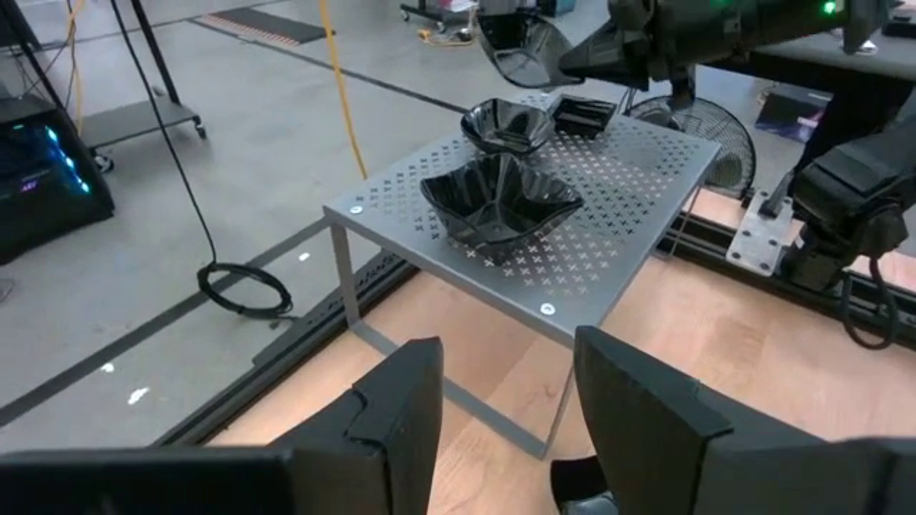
- gripper approach offset of the smaller black bowl-shaped dish at 510,128: 32.8 cm
- the glossy black wavy-edged dish at 500,200 offset from fingertips along pointing direction: 26.5 cm
- the smaller black bowl-shaped dish at 510,128 lateral offset from jaws: 3.1 cm to the right
- in-hand camera vertical offset from the gripper axis to the smaller black bowl-shaped dish at 510,128: 2.7 cm up
